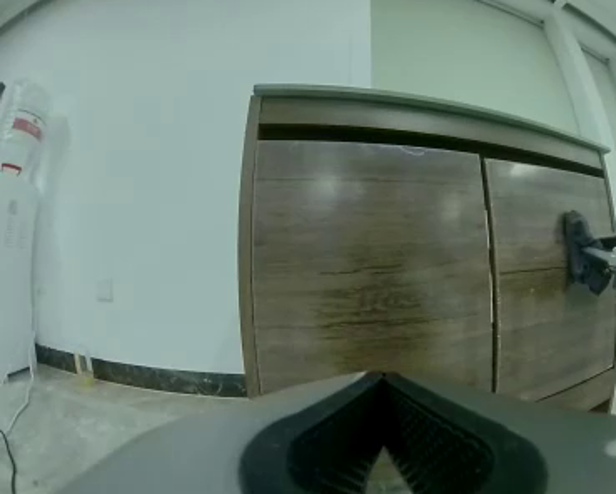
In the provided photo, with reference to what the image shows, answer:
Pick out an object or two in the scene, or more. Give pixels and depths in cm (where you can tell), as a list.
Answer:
- locker (374, 266): 33.8 cm
- white water dispenser (0, 231)

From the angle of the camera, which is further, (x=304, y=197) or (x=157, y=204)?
(x=157, y=204)

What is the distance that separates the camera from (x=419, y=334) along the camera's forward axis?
0.326m

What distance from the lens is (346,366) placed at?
327mm

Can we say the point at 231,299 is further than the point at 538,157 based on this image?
Yes

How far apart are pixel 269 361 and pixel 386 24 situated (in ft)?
5.691

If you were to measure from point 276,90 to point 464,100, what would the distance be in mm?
1257

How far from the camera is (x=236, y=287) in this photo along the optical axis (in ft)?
2.841

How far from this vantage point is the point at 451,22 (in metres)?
1.113

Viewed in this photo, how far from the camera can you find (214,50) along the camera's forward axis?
3.218ft

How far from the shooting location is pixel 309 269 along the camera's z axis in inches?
13.47

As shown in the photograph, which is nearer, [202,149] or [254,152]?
[254,152]

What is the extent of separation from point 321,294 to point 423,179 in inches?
9.00

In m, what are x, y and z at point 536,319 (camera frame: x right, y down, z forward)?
(0.384, 0.129, 0.308)

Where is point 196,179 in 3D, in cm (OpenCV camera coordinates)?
(-41.5, -24.3, 91.9)

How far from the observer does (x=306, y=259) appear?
343 mm

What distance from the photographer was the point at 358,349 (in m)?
0.329

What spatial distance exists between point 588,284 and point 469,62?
148.6 cm
